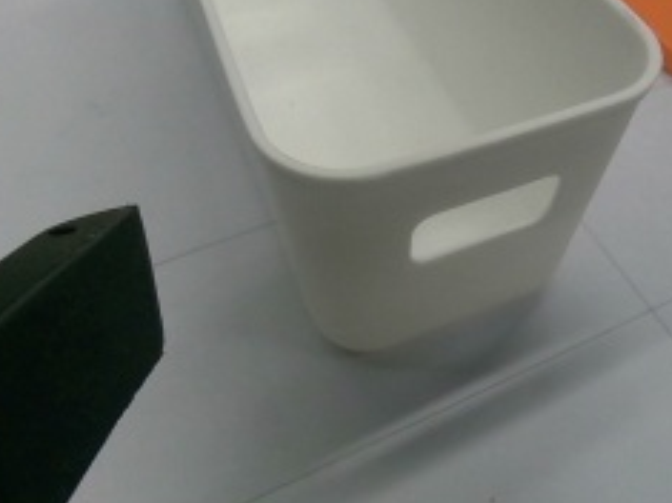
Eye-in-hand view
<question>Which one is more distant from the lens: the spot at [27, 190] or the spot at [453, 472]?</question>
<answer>the spot at [27, 190]</answer>
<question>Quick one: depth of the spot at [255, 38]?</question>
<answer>11.7 in</answer>
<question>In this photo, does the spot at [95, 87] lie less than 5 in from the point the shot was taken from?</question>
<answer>no</answer>
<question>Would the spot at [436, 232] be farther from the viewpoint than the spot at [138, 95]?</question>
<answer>no</answer>
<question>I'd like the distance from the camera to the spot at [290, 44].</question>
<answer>11.6 in</answer>
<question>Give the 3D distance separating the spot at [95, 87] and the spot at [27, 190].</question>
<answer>2.4 in</answer>
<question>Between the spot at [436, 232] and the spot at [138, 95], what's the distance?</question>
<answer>5.8 in</answer>
